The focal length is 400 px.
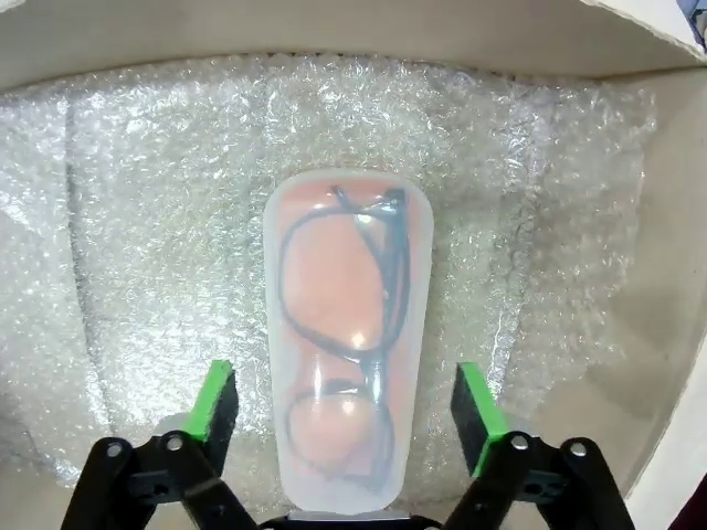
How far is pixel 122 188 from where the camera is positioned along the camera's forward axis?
15.4 cm

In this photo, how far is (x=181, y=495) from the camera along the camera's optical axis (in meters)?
0.07

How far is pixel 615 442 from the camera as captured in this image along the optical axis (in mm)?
113

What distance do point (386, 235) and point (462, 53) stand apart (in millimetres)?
73

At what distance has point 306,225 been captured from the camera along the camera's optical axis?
0.15m

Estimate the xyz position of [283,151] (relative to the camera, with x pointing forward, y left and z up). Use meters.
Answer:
(0.152, 0.028, 0.048)

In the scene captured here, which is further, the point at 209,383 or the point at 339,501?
the point at 339,501

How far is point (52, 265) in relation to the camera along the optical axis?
0.16 m

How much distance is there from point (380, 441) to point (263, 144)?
0.461 feet

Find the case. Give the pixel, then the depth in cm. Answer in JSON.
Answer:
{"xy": [346, 288], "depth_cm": 15.3}

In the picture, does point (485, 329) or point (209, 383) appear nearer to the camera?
point (209, 383)

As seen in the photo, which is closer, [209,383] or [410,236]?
[209,383]

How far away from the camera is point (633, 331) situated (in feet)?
0.36

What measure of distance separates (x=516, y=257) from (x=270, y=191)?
10.9 centimetres

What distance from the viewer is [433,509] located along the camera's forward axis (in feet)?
0.72

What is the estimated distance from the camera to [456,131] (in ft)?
0.50

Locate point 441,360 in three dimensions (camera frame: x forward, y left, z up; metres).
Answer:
(0.183, -0.041, -0.041)

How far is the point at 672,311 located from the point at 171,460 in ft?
0.48
